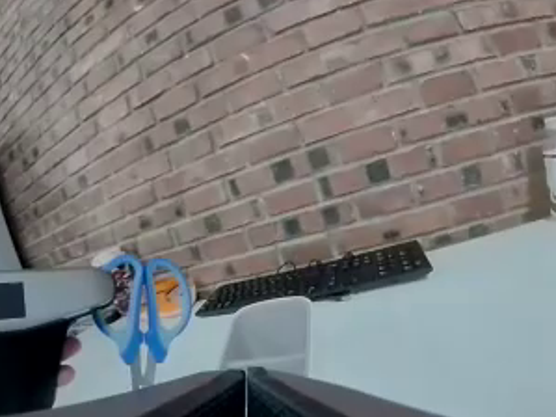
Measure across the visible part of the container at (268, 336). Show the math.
Real span ≈ 8.4 cm
Edge pixels: (231, 329), (308, 336)
Span in the image = √((308 − 231)² + (336 − 329)²) = 77 px
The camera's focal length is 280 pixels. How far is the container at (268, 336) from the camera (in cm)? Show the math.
Distance = focal length × real span ÷ span in the image = 280 × 8.4 ÷ 77 = 30.5 cm
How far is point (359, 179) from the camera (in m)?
0.512
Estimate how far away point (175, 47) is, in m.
0.557
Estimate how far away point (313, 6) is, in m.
0.454
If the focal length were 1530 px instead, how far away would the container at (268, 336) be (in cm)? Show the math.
Distance = focal length × real span ÷ span in the image = 1530 × 8.4 ÷ 77 = 166.9 cm
